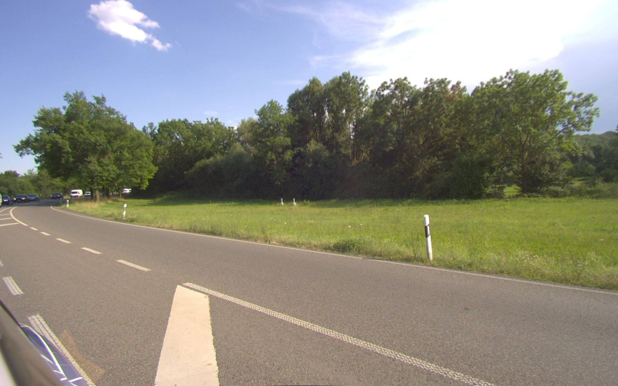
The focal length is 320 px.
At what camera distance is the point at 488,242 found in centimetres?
1074

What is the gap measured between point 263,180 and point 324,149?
40.1ft

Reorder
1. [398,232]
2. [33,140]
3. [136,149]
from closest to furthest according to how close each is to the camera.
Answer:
[398,232]
[33,140]
[136,149]

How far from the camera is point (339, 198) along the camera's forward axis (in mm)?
43705

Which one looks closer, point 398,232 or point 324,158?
point 398,232

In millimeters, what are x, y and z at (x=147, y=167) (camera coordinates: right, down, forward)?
(-24858, -3797, 51080)

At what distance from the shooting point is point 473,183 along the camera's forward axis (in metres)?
35.3

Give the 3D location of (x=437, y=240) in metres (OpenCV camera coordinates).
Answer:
(4.62, 1.65, 11.15)

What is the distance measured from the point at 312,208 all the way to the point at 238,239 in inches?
943

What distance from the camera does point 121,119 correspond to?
51.8 metres

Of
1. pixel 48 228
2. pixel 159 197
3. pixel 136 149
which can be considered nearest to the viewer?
pixel 48 228

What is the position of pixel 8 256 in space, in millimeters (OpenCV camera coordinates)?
(-7352, 1556, 7988)

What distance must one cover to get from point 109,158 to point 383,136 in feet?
129

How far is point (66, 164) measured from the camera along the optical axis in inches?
1973

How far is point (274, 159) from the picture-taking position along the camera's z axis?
48329 millimetres

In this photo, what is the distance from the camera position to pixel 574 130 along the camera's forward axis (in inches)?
1384

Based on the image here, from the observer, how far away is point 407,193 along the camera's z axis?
39971mm

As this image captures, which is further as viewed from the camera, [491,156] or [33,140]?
[33,140]

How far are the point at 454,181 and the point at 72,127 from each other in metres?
47.0

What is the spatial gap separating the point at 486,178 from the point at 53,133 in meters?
56.0

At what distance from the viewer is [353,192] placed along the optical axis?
43165 millimetres

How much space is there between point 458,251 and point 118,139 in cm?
5241

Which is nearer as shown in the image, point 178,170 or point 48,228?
point 48,228
